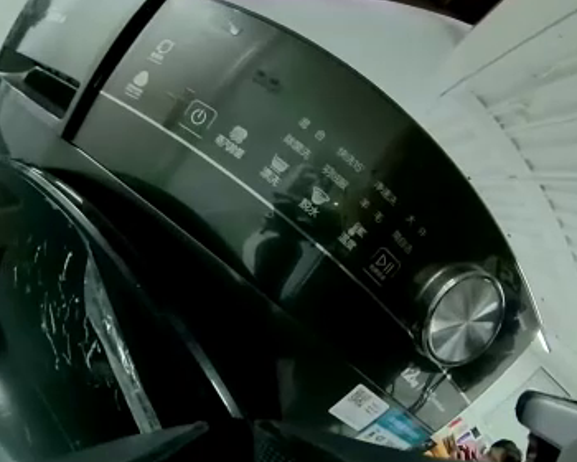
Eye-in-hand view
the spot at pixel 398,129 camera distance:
14.4 cm
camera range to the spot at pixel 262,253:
14.5 cm
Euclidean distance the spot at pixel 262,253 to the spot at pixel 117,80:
15.1 cm
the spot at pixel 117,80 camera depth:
13.9 cm
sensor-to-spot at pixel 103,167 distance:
14.2 cm
